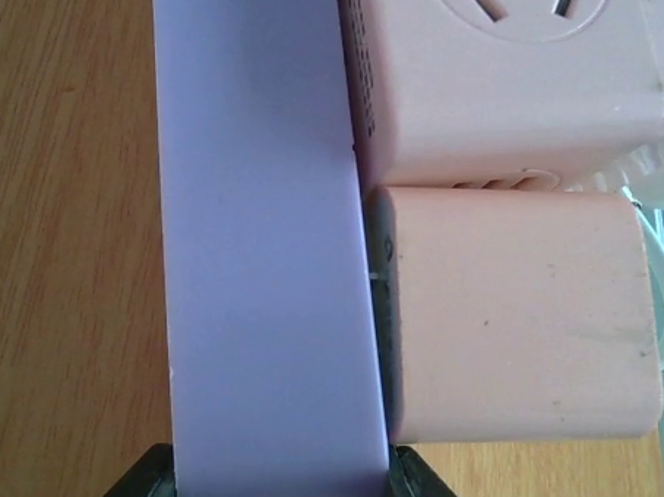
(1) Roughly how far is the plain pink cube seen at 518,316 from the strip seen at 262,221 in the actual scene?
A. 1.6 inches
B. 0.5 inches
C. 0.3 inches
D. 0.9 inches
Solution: A
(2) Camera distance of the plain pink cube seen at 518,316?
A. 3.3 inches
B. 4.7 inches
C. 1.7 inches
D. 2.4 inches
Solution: A
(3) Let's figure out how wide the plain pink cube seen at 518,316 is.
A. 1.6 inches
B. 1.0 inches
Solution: A
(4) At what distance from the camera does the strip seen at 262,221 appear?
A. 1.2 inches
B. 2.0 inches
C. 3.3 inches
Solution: C
